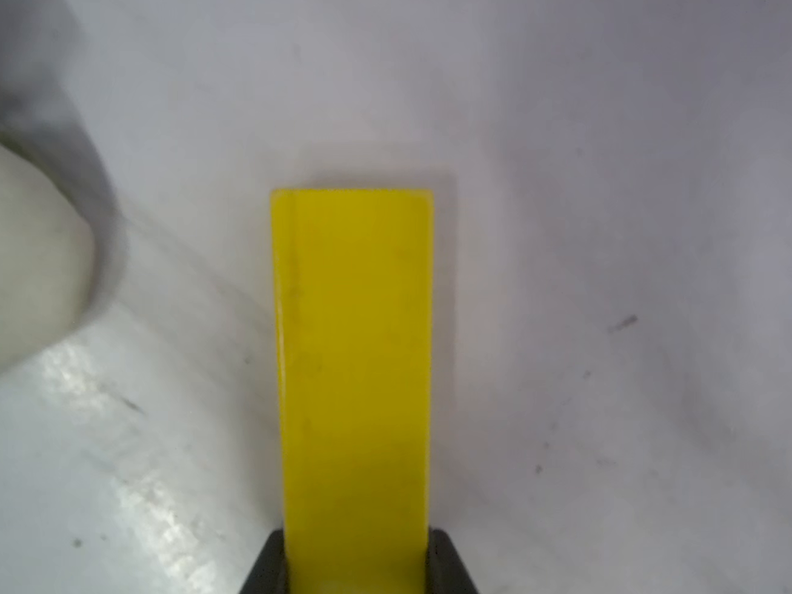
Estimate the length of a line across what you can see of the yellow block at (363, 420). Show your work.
Physical span ≈ 2.9 cm
Edges: (281, 420), (428, 420)
Apparent span = 428 − 281 = 147 px
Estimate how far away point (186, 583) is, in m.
0.100
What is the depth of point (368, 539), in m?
0.084
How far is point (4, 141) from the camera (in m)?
0.071
